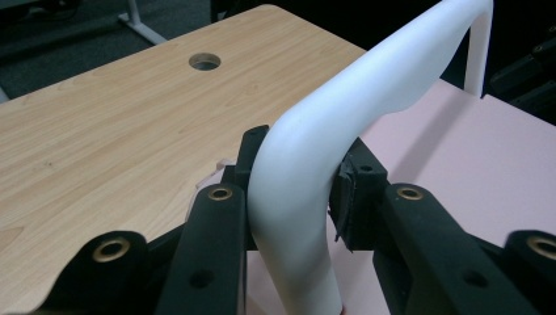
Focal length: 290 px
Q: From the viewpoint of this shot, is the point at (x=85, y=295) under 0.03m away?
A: no
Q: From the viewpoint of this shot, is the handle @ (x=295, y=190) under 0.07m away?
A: no
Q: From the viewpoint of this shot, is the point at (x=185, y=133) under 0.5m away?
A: yes
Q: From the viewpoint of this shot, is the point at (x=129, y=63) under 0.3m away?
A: no
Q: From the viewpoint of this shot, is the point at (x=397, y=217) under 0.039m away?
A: no
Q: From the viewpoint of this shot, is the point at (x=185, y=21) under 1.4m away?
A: no
